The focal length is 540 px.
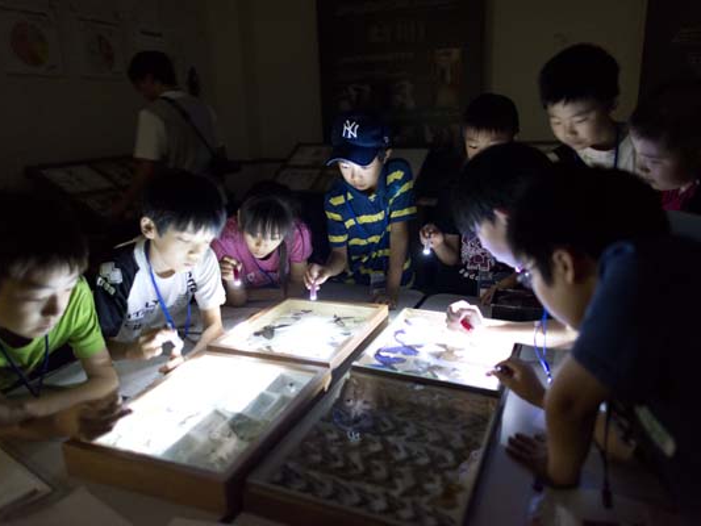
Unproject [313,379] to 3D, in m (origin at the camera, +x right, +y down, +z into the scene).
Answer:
(-0.09, 0.30, 1.37)

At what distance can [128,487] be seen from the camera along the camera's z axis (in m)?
1.08

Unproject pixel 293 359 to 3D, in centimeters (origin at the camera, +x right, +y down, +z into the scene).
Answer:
(-16, 27, 149)

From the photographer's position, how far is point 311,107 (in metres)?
4.38

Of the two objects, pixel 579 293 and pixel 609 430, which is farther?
pixel 609 430

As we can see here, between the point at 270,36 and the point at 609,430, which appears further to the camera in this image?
the point at 270,36

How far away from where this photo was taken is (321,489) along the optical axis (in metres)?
1.03

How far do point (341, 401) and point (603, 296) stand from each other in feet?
2.56

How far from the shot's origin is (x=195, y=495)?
1.01 metres

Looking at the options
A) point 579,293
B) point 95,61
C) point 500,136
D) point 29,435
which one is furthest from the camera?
point 95,61

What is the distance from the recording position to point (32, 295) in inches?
46.5

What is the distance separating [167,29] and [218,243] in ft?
8.37

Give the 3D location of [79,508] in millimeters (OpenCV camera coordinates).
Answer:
(-502, 454, 1007)

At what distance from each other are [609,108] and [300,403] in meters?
1.42

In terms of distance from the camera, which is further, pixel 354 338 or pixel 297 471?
pixel 354 338

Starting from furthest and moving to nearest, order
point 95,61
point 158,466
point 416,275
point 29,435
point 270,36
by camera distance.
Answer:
1. point 270,36
2. point 95,61
3. point 416,275
4. point 29,435
5. point 158,466

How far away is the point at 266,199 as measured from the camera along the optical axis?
2.06 m

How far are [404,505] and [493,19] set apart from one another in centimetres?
353

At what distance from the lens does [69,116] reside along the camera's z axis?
10.9ft

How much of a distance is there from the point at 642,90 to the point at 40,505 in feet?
12.2

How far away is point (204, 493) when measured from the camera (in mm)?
1003

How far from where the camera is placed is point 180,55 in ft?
13.7

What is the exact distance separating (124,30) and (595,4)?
3.09m
